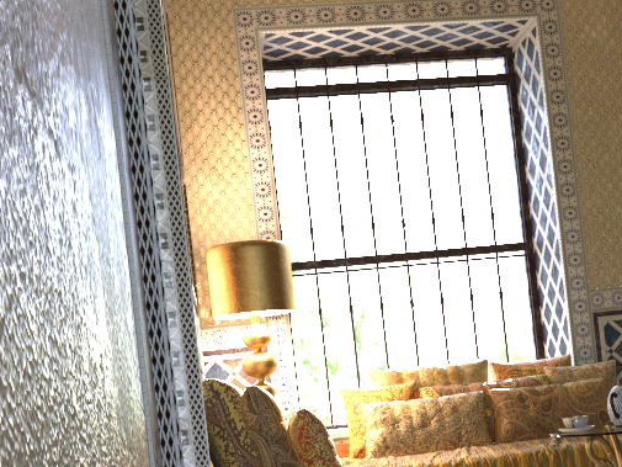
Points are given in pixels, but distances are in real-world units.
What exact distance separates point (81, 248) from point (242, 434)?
200 inches

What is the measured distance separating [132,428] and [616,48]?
10569 mm

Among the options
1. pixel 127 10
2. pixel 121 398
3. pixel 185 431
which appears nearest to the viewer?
pixel 121 398

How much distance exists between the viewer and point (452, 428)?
9.75 m

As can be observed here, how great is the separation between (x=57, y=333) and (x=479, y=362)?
9862 mm

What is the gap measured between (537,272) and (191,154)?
3.92 metres

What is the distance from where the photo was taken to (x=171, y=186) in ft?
18.4

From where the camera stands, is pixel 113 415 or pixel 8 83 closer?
pixel 8 83

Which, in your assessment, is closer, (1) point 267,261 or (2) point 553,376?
(1) point 267,261

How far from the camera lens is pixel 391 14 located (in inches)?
438

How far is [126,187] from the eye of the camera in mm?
1859

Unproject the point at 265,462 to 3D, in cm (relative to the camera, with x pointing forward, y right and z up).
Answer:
(607, -26, -128)

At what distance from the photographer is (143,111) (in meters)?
2.14

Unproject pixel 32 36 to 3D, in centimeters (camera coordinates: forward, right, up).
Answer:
(96, -23, 16)

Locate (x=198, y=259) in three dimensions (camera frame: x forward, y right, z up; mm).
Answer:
(10600, -1065, -257)

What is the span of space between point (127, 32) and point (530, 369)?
29.2 ft

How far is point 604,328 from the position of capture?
10.8m

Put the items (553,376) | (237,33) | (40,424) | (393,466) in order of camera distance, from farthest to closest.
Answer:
(237,33)
(553,376)
(393,466)
(40,424)

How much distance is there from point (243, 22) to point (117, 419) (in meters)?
9.94

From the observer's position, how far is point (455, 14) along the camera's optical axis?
440 inches

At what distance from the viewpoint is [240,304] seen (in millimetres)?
9445

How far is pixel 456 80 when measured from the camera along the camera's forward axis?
12075 mm

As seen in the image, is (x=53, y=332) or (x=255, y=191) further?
(x=255, y=191)
